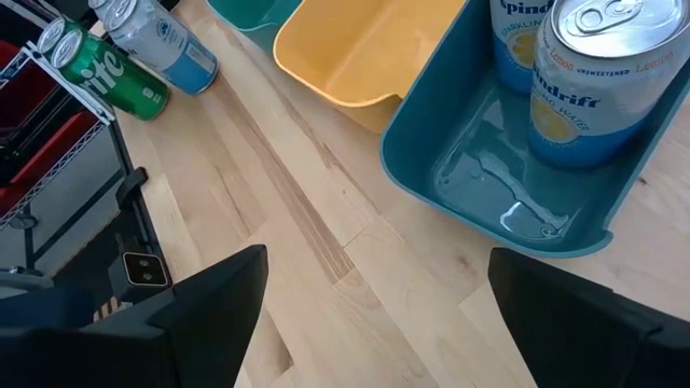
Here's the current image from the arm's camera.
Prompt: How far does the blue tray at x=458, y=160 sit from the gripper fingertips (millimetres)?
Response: 207 millimetres

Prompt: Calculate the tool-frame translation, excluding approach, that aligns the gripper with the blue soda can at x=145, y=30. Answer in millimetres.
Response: left by 233 millimetres, up by 93 millimetres

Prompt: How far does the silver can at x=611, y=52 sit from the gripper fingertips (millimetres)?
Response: 145 millimetres

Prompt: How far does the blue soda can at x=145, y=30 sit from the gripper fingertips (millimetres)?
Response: 410 millimetres

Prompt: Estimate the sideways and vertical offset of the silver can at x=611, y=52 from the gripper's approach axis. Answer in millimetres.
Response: right by 109 millimetres, up by 62 millimetres

